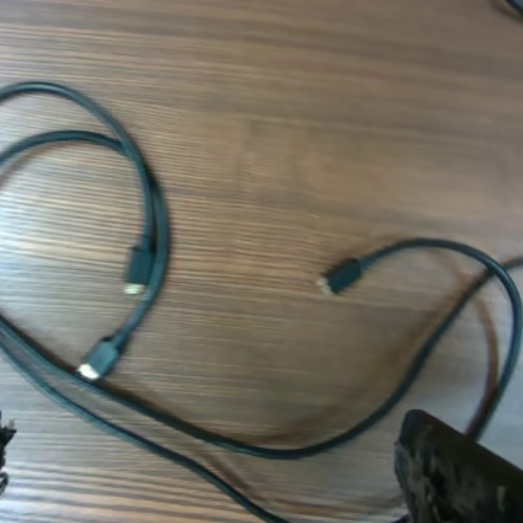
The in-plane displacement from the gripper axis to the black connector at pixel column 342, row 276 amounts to 8.1 centimeters to the right and 5.9 centimeters down.
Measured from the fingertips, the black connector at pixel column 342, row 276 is 20.4 centimeters away.
